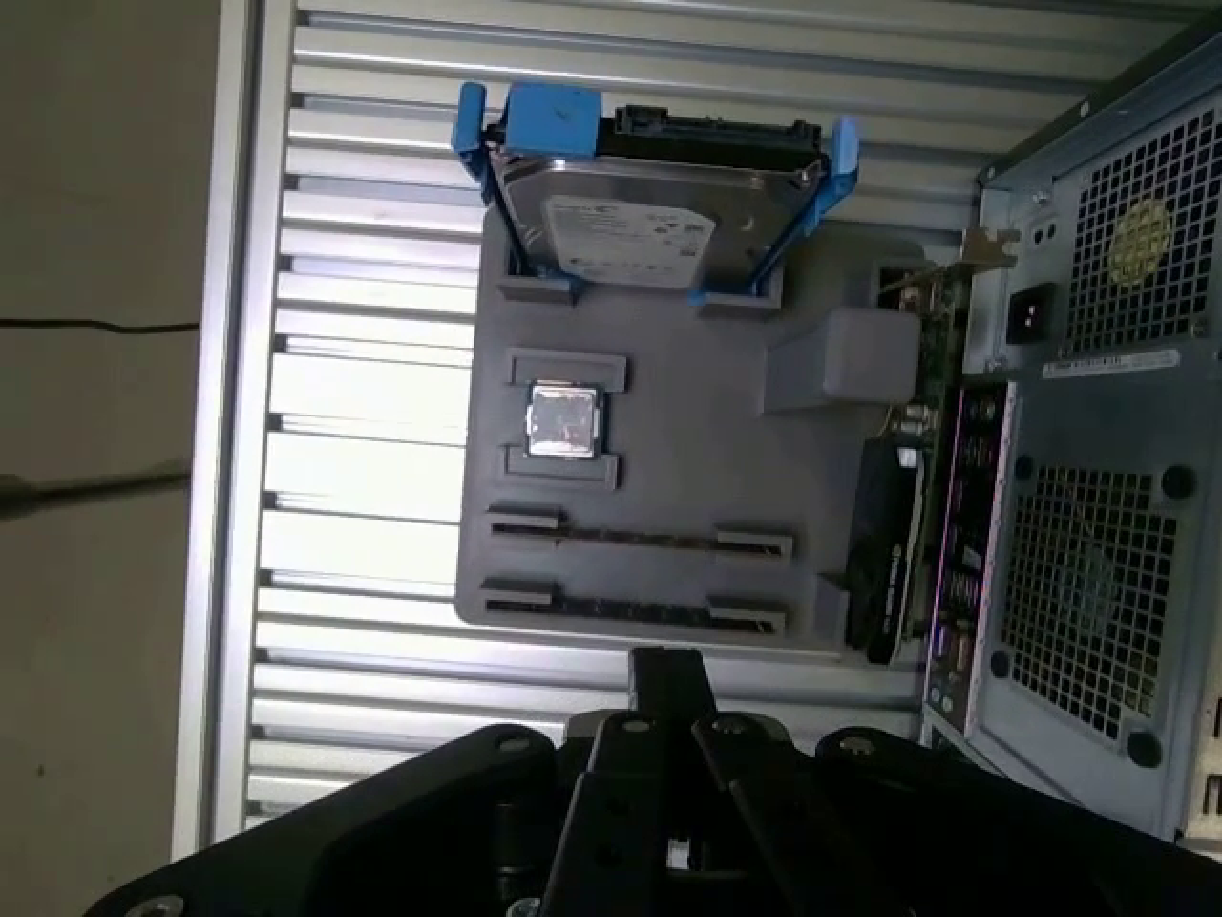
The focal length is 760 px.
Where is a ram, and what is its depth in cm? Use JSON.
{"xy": [646, 537], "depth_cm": 36.6}
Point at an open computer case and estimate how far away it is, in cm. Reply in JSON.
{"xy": [1108, 480], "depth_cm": 25.6}
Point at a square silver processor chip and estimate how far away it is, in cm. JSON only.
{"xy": [564, 421], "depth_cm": 35.5}
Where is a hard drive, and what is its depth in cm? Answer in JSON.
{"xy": [642, 218], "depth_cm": 25.9}
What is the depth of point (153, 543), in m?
1.186
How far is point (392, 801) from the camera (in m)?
0.093
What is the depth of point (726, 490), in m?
0.368
